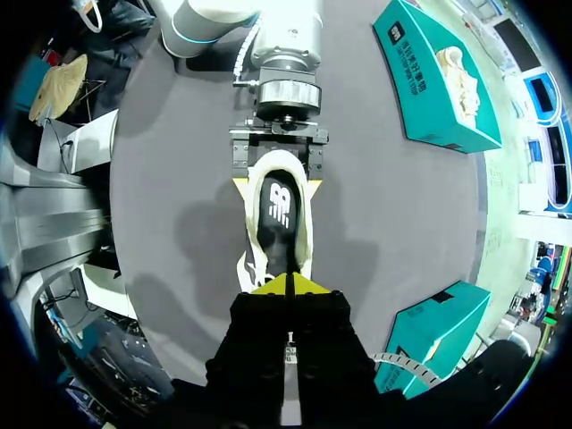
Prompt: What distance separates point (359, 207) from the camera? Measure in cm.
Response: 32 cm

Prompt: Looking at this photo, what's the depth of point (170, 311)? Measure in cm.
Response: 28 cm

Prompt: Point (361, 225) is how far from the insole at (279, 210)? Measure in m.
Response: 0.16 m

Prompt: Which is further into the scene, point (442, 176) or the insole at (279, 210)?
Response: Point (442, 176)

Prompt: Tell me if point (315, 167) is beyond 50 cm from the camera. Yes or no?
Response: No

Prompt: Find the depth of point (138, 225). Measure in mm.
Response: 269 mm

